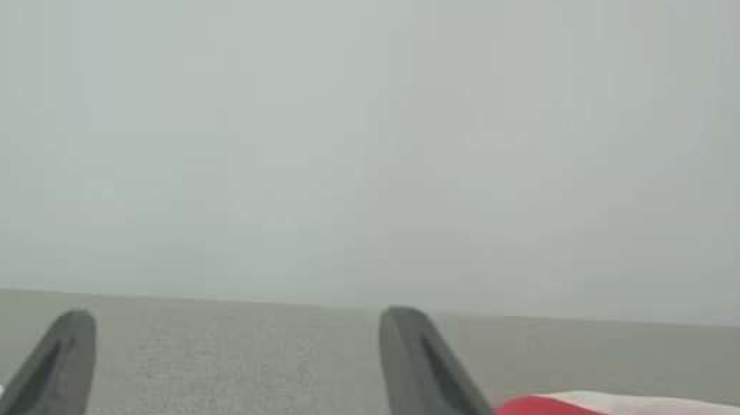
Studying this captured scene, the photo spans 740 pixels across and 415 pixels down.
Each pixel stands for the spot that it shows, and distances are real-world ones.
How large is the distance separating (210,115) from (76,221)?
15.5 centimetres

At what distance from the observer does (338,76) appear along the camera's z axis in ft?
2.05

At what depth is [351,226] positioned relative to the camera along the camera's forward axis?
2.167 feet

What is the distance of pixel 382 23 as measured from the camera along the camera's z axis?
0.62m

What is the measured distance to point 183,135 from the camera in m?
0.61

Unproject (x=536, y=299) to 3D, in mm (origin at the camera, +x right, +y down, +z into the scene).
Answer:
(160, 92, 719)

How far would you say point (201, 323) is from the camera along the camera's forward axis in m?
0.44

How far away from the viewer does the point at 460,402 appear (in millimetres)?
91

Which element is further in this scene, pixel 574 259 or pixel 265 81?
pixel 574 259

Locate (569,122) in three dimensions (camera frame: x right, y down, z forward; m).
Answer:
(0.172, -0.071, 0.680)

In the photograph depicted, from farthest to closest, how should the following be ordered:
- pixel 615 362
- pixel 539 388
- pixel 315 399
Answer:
pixel 615 362
pixel 539 388
pixel 315 399

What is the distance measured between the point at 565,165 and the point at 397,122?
16.2 centimetres

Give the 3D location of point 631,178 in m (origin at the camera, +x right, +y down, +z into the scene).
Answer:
(0.235, -0.022, 0.706)

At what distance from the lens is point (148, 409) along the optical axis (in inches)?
13.15

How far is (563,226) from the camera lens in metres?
0.70

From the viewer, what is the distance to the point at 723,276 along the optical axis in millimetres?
755

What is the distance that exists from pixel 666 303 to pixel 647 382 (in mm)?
321

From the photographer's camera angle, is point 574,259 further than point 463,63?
Yes

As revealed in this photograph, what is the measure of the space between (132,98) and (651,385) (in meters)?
0.45

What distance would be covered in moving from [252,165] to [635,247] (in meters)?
0.38

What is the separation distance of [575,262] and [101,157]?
0.46 meters

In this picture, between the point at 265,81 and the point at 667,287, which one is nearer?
the point at 265,81

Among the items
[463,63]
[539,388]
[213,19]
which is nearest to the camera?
[539,388]
